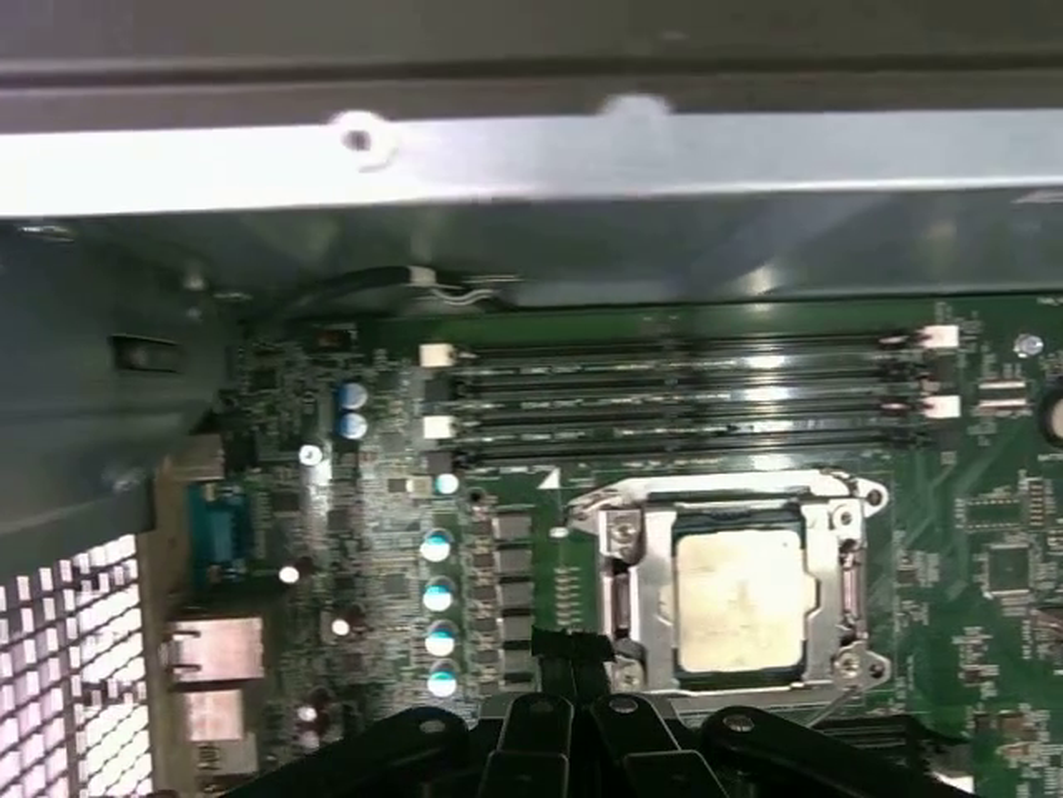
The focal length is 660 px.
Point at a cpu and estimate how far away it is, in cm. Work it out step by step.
Location: (744, 599)
Endpoints: (742, 529), (747, 671)
Apparent span = √((747 - 742)² + (671 - 529)²) = 142 px
Physical span ≈ 4.5 cm
Distance from the camera = focal length × physical span / apparent span = 660 × 4.5 / 142 = 20.9 cm
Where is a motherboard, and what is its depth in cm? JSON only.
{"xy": [1028, 549], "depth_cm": 21.5}
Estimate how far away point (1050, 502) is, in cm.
21.5
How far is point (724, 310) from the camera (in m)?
0.21
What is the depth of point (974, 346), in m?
0.21
